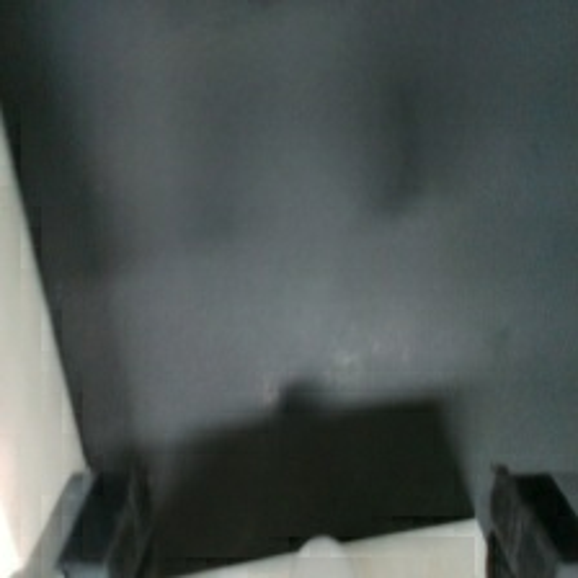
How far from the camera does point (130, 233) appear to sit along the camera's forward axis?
9.7 centimetres

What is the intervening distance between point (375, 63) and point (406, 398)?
57 mm

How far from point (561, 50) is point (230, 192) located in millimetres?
81

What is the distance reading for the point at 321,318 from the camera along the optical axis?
0.11m

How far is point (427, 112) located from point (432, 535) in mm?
83

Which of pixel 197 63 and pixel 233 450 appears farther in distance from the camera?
pixel 233 450

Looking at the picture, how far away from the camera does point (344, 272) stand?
0.11 meters

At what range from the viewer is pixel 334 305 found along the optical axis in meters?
0.11

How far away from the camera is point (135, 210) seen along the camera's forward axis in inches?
3.77

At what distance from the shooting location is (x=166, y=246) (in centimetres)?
9.9

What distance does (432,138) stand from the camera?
9.9 centimetres

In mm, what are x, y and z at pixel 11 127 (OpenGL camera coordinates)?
(-61, 19, -88)

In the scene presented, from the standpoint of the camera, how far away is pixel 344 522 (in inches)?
5.22

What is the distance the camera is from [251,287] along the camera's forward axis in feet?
0.34

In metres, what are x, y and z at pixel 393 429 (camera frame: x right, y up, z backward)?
(0.030, -0.025, -0.124)

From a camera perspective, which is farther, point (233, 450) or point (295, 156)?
point (233, 450)

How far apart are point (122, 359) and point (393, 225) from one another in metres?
0.07

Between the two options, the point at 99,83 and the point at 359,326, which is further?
the point at 359,326

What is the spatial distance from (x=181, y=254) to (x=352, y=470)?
0.211ft

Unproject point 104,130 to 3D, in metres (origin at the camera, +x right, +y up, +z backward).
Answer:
(-0.042, 0.019, -0.090)

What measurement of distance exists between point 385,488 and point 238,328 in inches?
2.28
